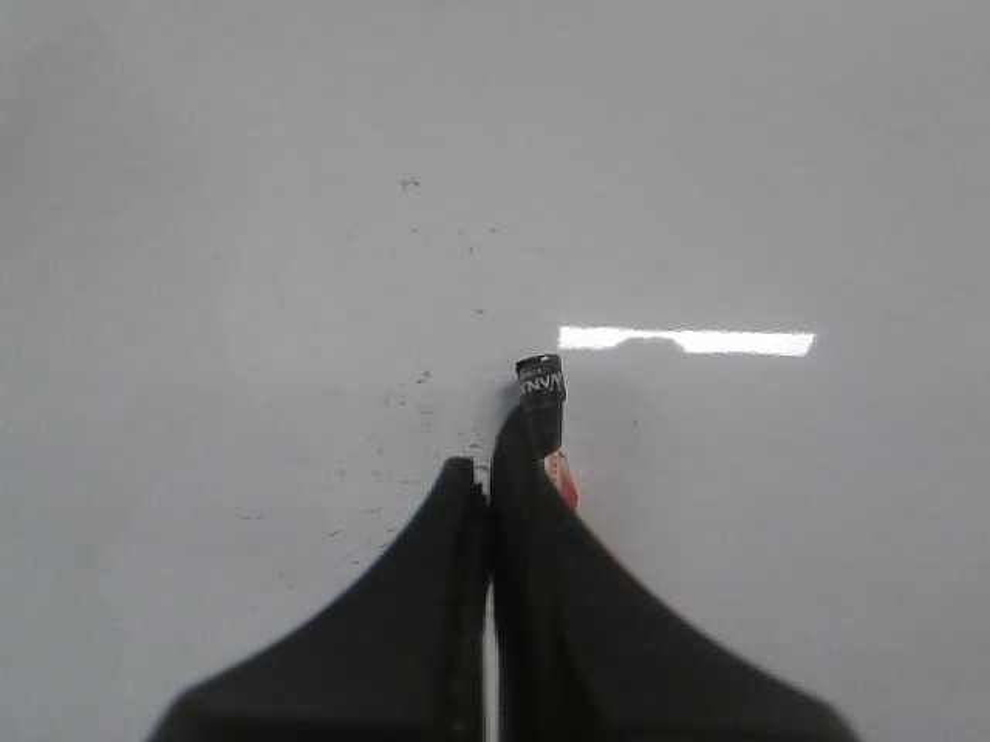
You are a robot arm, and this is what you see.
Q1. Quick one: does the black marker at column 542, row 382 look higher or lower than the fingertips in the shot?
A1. The black marker at column 542, row 382 is higher in the shot.

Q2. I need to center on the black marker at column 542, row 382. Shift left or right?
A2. My answer: right.

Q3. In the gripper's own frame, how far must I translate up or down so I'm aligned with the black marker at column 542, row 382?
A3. The gripper should go 2.5 in down.

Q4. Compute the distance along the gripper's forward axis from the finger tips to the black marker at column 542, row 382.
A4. Roughly 8.3 in ahead of the tips.

